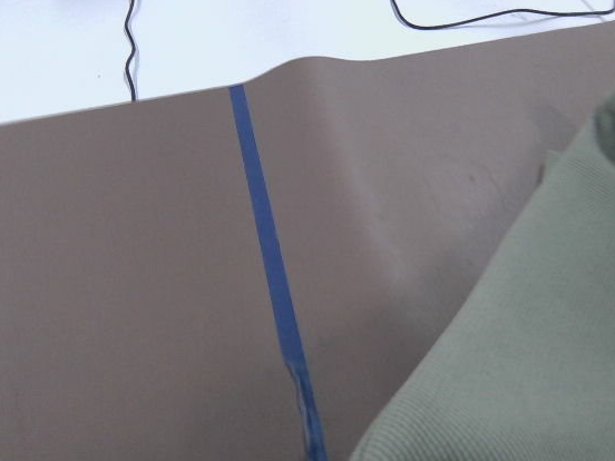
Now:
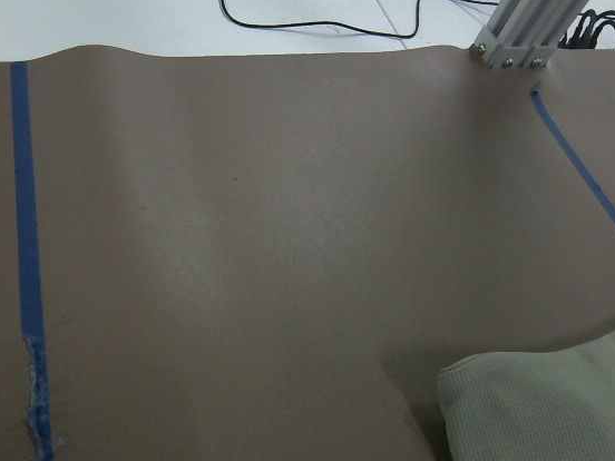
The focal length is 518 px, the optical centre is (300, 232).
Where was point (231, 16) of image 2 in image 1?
[408, 21]
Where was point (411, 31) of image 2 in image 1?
[610, 6]
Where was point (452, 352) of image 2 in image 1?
out of view
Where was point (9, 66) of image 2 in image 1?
[228, 89]
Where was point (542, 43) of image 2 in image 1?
out of view
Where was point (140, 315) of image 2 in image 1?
[402, 337]
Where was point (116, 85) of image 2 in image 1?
[330, 95]
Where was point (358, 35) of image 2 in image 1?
[548, 18]
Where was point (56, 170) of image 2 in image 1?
[287, 187]
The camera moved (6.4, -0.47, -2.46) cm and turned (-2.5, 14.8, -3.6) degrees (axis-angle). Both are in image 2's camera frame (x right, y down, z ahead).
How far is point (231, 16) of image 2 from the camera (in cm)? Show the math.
In image 1: (408, 21)
Lens distortion: small
With the camera's turn undone = (408, 21) rotated by (2.5, -14.8, 3.6) degrees = (287, 2)
Disparity in x = 287 − 231 = 56 px
Pixels from centre = 287 − 300 = -13 px
Depth = (focal length × move right − pixels from centre × move ahead) ÷ disparity = (518 × 6.4 − (-13) × (-2.46)) ÷ 56 = (3315.2 − 31.98) ÷ 56 = 3283.22 ÷ 56 = 58.6 cm
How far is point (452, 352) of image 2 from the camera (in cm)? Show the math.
In image 1: out of view, so can't triangulate
Depth by eye ≈ 29.6 cm
